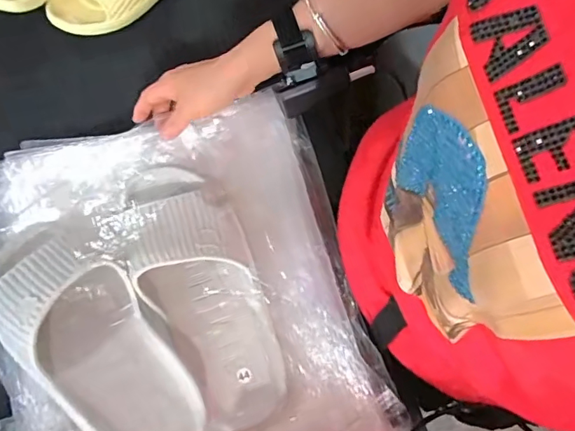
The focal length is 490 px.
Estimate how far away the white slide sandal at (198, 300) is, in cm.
45.1
